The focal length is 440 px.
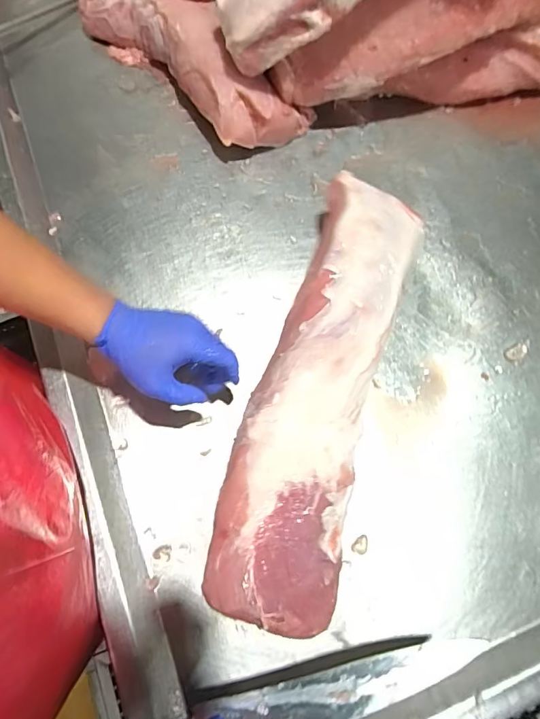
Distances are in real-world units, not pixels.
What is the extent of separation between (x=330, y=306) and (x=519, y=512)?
1.023 ft

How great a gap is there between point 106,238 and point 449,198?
0.480m

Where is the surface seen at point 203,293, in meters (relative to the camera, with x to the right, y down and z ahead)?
(-0.086, -0.085, 0.564)

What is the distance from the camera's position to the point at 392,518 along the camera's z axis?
19.53 inches

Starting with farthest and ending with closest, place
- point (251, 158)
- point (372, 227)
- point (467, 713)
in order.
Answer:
1. point (251, 158)
2. point (372, 227)
3. point (467, 713)

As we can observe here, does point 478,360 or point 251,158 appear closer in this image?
point 478,360

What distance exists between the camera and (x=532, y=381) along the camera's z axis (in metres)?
0.538

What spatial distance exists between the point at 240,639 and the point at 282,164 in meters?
0.597

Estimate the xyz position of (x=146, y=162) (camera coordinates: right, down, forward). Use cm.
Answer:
(-17.4, -27.7, 62.2)

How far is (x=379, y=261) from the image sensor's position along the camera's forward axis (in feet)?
1.729

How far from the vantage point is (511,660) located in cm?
43.2

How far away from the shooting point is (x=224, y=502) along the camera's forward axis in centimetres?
44.1

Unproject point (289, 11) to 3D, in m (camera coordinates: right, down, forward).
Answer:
(0.023, -0.405, 0.514)

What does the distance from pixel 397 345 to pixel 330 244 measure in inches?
5.95

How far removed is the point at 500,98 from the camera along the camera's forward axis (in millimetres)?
687

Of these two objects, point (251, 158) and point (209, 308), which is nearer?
point (209, 308)

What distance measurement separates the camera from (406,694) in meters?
0.391

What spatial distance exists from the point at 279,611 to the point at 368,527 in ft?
0.440

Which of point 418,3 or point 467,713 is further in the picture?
point 418,3

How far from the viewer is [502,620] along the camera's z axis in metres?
0.454

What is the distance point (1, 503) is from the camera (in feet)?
0.906

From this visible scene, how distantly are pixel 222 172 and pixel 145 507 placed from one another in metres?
0.454

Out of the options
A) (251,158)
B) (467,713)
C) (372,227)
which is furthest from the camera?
(251,158)
